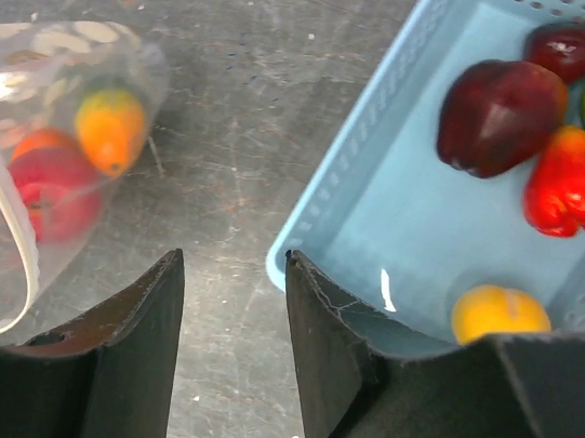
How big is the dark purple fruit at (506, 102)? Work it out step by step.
Physical span ~ 8.1 cm
Opposite edges: (479, 176), (522, 60)
Span in the image = sqrt((522 - 479)**2 + (176 - 60)**2) = 124 px
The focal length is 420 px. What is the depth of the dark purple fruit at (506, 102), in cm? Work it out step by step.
Distance from the camera = focal length * physical span / span in the image = 420 * 8.1 / 124 = 27.4 cm
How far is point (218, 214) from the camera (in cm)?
40.7
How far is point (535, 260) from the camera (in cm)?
32.6
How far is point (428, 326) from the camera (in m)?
0.345
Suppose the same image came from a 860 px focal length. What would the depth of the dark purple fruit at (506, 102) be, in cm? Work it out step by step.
Distance from the camera = focal length * physical span / span in the image = 860 * 8.1 / 124 = 56.2 cm
